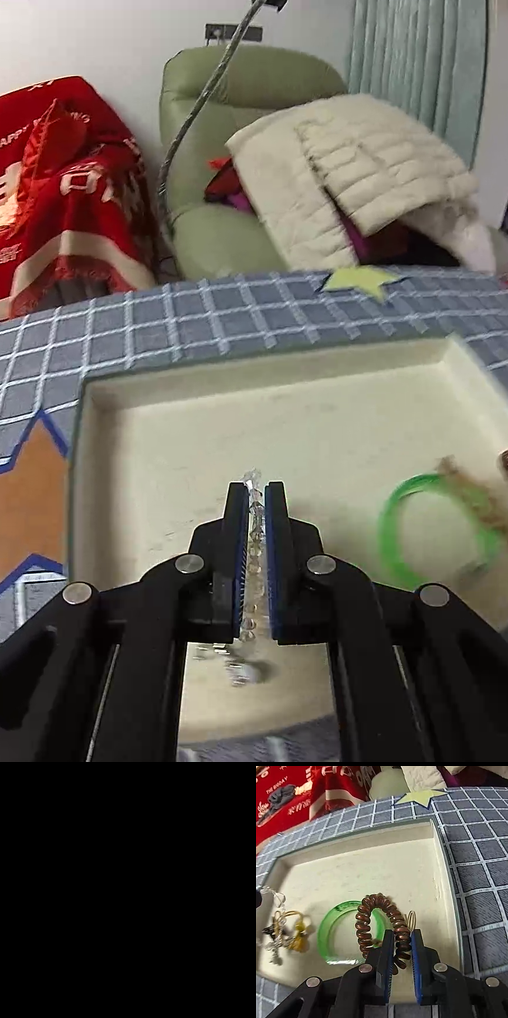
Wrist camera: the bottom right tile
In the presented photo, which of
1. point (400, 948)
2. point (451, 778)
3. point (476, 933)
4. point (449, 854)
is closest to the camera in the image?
point (400, 948)

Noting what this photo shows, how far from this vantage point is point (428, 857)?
213mm

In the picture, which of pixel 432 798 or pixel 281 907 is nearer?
pixel 281 907

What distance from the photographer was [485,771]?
404mm

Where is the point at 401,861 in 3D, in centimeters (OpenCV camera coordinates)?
(2.6, -4.0, 22.2)

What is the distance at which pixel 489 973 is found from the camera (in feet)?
0.384

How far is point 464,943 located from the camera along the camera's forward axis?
0.463 feet

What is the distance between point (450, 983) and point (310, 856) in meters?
0.285

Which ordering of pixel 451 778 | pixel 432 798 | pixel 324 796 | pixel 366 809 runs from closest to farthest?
1. pixel 432 798
2. pixel 366 809
3. pixel 451 778
4. pixel 324 796

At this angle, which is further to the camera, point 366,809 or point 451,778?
point 451,778

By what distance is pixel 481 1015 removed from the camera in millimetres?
50

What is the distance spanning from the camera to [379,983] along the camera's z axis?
7.1cm

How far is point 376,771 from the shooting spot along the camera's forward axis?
1141 millimetres

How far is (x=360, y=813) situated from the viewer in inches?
13.30

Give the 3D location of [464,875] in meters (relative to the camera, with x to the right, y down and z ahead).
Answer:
(0.095, -0.019, 0.182)

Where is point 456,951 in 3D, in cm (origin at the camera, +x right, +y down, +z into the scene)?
(6.1, 5.0, 12.6)

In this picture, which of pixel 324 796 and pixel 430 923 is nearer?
pixel 430 923

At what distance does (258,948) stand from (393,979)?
223 mm

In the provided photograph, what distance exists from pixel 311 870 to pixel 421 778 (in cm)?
46.2

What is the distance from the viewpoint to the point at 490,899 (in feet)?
0.509

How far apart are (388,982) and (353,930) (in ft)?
0.381

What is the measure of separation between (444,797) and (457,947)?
0.987 ft

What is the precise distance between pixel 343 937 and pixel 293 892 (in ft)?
0.445
